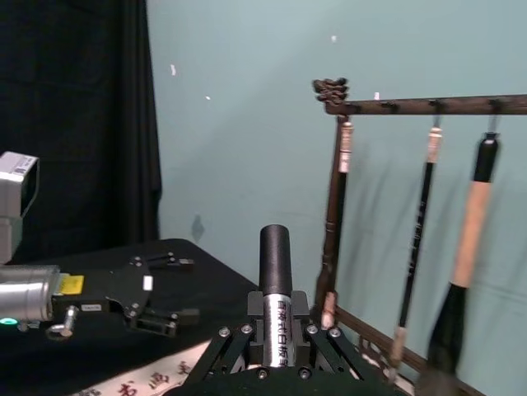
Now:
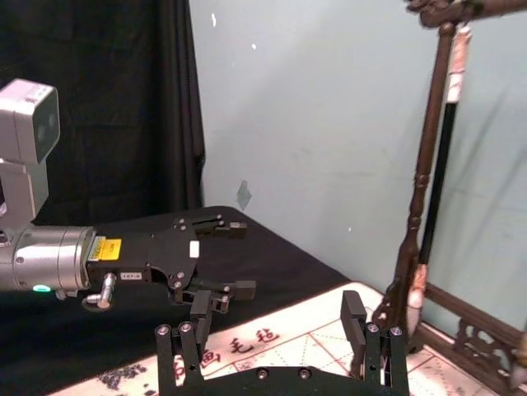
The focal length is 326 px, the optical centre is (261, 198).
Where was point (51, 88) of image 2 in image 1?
[35, 158]
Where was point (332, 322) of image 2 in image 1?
hidden
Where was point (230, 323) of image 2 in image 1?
[177, 348]
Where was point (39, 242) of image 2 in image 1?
[9, 280]
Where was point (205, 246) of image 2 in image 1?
[158, 279]
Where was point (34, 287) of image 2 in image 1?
[2, 320]
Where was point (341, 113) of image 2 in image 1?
[279, 163]
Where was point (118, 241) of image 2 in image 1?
[81, 277]
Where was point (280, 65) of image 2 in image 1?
[230, 117]
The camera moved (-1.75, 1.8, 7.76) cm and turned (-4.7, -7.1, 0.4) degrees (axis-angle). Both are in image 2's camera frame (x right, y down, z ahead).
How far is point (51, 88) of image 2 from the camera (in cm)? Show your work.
In image 1: (35, 158)
Lens distortion: small
Without the rotation = (35, 158) rotated by (4.7, 7.1, -0.4) degrees = (88, 136)
Parallax in y = 136 - 88 = 48 px
Pixels from centre = 136 - 198 = -62 px
Depth = (focal length × move down - pixels from centre × move ahead) / parallax = (326 × 1.8 - (-62) × 7.76) / 48 = (586.8 - (-481.12)) / 48 = 1067.92 / 48 = 22.2 cm
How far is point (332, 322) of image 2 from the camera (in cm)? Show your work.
In image 1: hidden, so can't triangulate
Depth ≈ 41.0 cm
